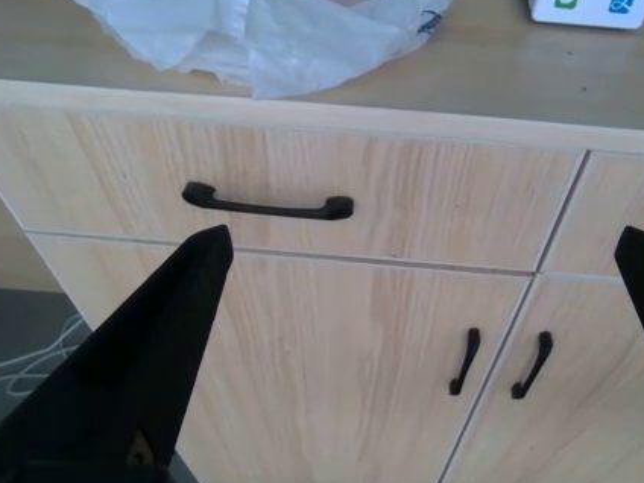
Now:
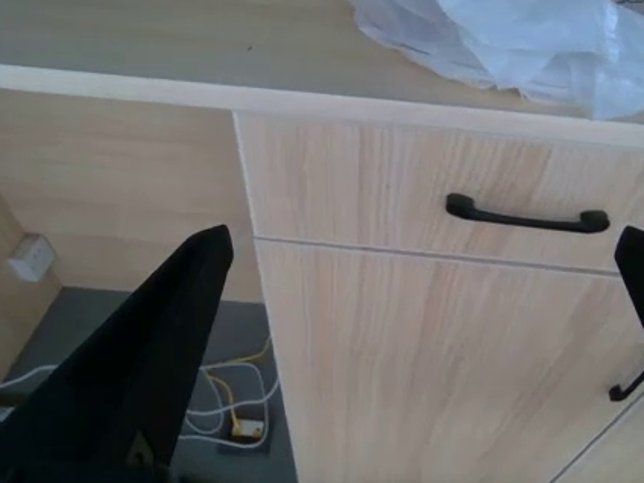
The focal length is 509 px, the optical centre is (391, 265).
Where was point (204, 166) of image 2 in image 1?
hidden
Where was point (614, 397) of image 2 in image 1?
[452, 390]
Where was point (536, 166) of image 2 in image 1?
[258, 151]
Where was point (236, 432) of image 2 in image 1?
hidden
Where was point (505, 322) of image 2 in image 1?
[309, 314]
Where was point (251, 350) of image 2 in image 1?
hidden
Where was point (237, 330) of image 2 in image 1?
hidden
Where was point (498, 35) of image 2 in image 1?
[124, 13]
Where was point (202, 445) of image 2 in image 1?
hidden
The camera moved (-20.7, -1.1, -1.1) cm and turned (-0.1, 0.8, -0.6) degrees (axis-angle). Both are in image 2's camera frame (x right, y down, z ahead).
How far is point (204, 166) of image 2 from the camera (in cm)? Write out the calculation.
Same point in image 1: hidden, so can't triangulate
Depth ≈ 98.0 cm
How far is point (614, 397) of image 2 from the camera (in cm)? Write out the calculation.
Same point in image 1: (452, 390)
Lens distortion: small
With the camera's turn undone = (452, 390) rotated by (0.1, -0.8, 0.6) degrees = (443, 389)
Shift in x = 443 - 614 = -171 px
Pixels from centre = 443 - 391 = 52 px
Depth = (focal length * move right - pixels from centre * move ahead) / shift = (509 * (-20.7) - 52 * (-1.1)) / (-171) = (-10536.3 - (-57.2)) / (-171) = -10479.1 / (-171) = 61.3 cm
